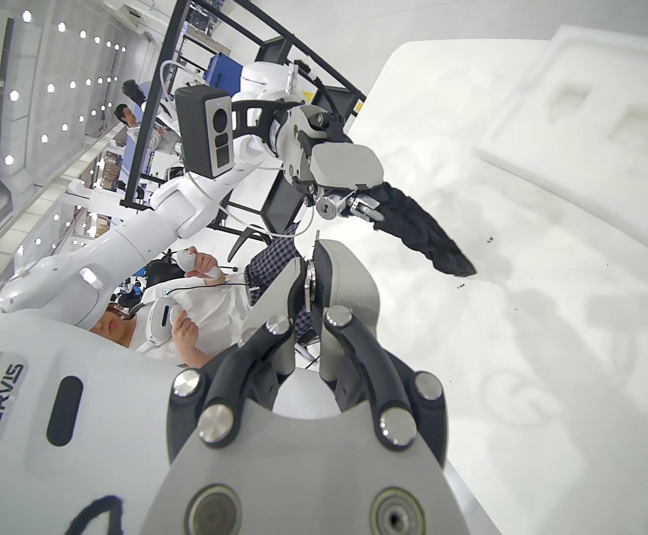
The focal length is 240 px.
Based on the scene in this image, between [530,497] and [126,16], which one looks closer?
[530,497]

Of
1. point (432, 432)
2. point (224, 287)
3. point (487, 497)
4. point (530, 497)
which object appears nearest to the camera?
point (432, 432)

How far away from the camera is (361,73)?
1.587m

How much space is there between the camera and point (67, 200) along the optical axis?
429.0 cm

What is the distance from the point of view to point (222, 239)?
307.8 centimetres

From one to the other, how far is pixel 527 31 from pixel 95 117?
7.046 metres

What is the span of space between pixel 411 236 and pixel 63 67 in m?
6.462

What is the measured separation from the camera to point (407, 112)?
0.522 m

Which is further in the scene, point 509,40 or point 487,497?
point 509,40

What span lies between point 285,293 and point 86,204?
6.238 metres

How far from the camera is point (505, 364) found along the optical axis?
320 mm

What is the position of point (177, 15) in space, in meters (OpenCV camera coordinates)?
(-0.415, -0.724, 0.667)

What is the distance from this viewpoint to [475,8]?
103.8 cm

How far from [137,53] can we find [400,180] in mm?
6617

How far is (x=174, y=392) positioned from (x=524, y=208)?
445mm

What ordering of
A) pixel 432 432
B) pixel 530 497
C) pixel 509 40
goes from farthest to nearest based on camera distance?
pixel 509 40 > pixel 530 497 > pixel 432 432

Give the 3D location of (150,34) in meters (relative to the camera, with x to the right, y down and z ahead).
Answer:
(-3.222, -4.327, 4.316)

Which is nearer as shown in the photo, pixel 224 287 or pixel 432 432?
pixel 432 432

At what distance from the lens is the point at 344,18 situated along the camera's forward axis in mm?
1876

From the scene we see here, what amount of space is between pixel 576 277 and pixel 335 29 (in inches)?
101.99

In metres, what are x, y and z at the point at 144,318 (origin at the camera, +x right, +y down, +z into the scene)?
(-0.614, 0.223, 0.847)

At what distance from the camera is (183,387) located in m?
0.069

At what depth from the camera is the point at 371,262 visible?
532 mm
